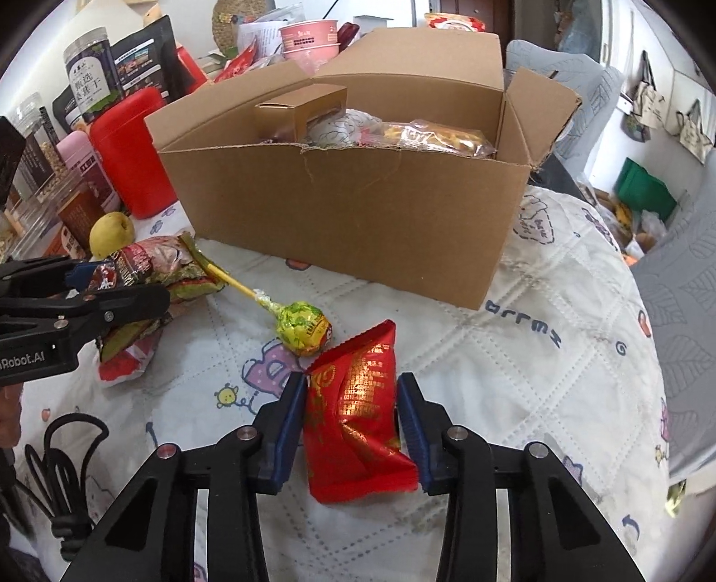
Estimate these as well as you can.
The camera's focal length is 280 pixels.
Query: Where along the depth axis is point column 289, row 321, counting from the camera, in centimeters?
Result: About 13 cm from the camera.
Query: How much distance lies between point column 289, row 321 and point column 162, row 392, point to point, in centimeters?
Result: That's roughly 9 cm.
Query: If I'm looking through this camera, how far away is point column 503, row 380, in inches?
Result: Point column 503, row 380 sits about 5 in away.
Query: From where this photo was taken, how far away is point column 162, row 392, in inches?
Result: About 5 in from the camera.
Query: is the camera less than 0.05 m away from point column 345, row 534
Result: No.
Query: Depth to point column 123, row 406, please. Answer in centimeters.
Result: Looks like 12 cm.
